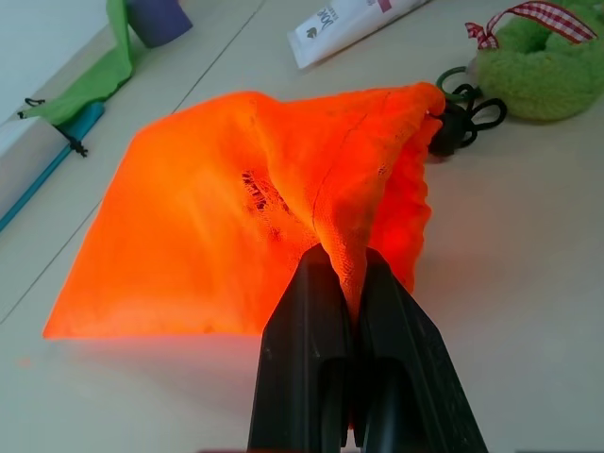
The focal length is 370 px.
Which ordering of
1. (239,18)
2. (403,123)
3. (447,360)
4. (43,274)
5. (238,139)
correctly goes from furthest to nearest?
(239,18) → (43,274) → (238,139) → (403,123) → (447,360)

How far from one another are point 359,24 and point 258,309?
0.202m

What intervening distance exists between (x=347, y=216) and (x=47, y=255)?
10.50 inches

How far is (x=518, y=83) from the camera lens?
0.147m

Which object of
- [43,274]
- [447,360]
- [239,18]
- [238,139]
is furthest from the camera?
[239,18]

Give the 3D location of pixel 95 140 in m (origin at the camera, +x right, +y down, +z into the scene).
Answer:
(-0.196, -0.083, 0.353)

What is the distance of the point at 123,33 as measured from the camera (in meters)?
0.416

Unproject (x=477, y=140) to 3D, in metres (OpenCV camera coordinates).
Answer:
(0.075, -0.038, 0.159)

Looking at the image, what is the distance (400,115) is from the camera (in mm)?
116

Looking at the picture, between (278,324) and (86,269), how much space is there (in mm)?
166

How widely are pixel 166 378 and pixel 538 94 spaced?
189 mm

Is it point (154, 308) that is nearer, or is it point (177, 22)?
point (154, 308)

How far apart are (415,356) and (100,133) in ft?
1.256

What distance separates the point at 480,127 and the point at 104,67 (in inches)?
18.84

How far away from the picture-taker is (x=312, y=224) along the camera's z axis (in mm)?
82

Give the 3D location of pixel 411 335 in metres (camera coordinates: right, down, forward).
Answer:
(0.019, 0.019, 0.064)

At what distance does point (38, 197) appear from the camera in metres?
0.331

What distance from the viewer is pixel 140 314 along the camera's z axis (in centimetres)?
16.2

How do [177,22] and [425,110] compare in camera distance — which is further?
[177,22]

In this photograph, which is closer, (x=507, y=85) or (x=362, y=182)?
(x=362, y=182)

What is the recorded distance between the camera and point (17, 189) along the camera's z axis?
0.334 meters

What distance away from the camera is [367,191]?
0.084m

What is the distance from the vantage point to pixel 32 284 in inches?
9.81
